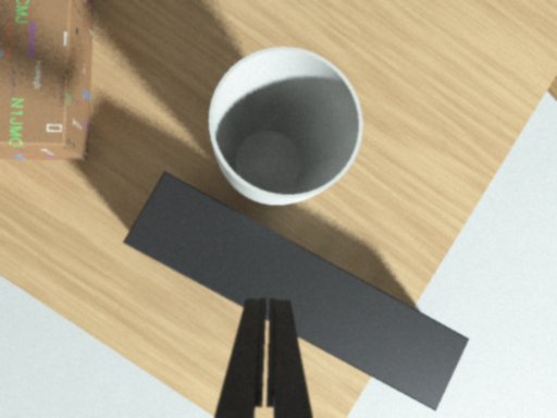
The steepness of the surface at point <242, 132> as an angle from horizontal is 77°.
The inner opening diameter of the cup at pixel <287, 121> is 48 mm.
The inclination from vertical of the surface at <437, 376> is 90°.
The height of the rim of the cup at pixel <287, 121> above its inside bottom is 73 mm.
